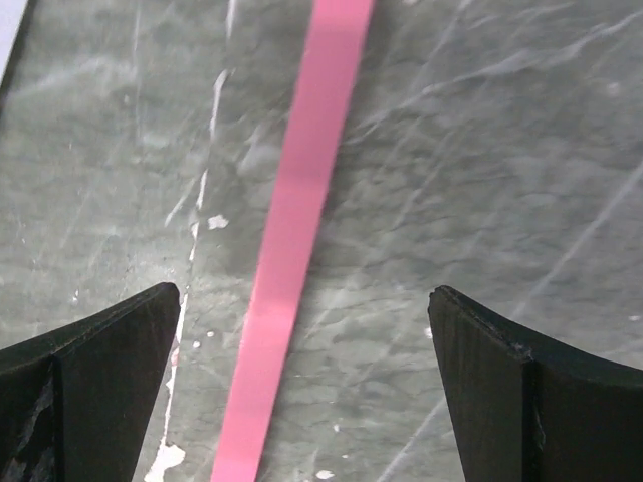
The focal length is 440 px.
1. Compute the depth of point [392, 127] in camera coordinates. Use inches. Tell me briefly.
Relative to the camera, point [392, 127] sits at a depth of 7.2 in.
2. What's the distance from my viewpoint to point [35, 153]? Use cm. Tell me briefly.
Along the camera's viewing axis, point [35, 153] is 18.2 cm out.
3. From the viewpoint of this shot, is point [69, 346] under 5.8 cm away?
No.
